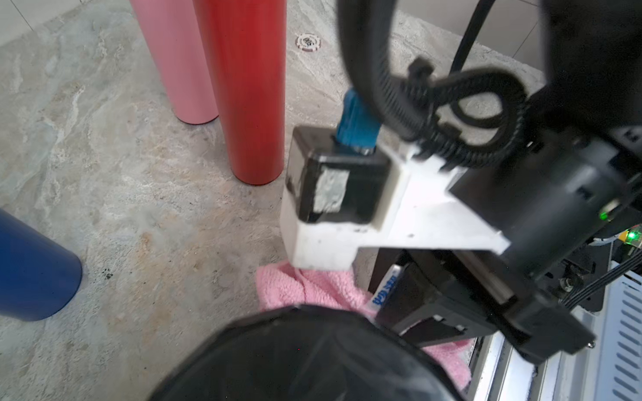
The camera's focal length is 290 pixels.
The spot at (240,288) is at a depth of 27.3 centimeters.
The spot at (520,217) is at a depth of 13.2 centimeters.
The spot at (325,82) is at a depth of 42.7 centimeters.
The spot at (537,390) is at a depth of 26.4 centimeters.
